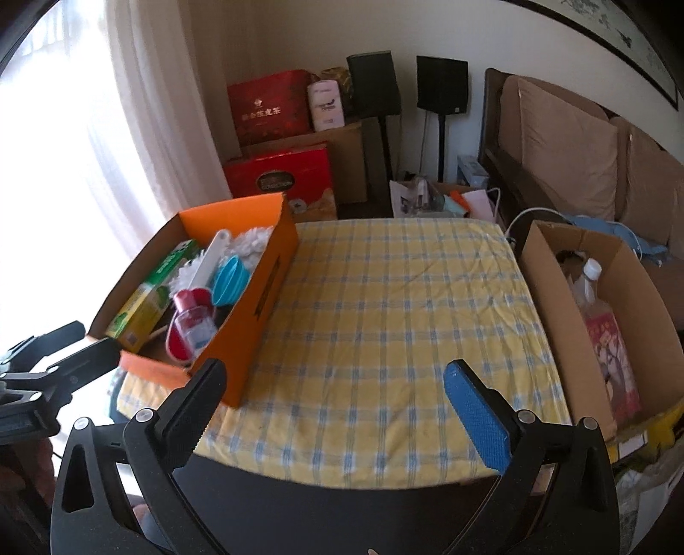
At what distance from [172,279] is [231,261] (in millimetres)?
104

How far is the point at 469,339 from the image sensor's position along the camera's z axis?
272 mm

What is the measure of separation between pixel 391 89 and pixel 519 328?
76.1cm

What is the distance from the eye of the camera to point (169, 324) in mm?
325

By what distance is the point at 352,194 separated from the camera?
2.734 ft

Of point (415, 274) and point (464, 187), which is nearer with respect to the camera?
point (415, 274)

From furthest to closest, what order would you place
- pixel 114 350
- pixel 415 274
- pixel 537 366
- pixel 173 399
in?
pixel 415 274
pixel 537 366
pixel 114 350
pixel 173 399

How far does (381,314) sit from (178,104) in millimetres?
610

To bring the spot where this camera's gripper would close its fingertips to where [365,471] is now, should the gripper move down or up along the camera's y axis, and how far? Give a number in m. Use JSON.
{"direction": "down", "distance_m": 0.133}

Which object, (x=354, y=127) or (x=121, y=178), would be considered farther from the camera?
(x=354, y=127)

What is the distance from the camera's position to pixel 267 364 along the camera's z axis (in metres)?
0.288

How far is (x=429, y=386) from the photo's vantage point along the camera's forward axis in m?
0.242

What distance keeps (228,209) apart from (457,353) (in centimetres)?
40.7

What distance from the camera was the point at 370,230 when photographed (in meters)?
0.439

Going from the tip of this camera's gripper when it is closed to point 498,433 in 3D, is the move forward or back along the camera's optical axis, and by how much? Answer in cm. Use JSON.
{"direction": "back", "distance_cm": 7.2}

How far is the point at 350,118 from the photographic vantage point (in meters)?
0.747

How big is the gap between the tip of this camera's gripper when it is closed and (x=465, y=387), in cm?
6.6

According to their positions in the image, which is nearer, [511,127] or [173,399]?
[173,399]

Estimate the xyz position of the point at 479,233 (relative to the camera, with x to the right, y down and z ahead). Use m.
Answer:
(0.249, -0.086, 0.400)

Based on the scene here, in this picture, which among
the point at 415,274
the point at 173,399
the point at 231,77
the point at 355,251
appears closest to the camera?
the point at 173,399

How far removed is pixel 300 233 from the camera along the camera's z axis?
0.462 m

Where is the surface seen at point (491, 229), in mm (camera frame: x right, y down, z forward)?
(278, -95, 403)

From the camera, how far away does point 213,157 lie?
0.551m

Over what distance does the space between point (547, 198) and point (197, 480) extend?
900 mm

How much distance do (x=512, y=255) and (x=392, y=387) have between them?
0.955 ft

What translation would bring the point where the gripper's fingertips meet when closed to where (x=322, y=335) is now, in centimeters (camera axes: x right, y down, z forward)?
(-1.6, 2.6, 17.8)

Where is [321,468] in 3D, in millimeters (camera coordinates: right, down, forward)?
(-13, 171, 197)
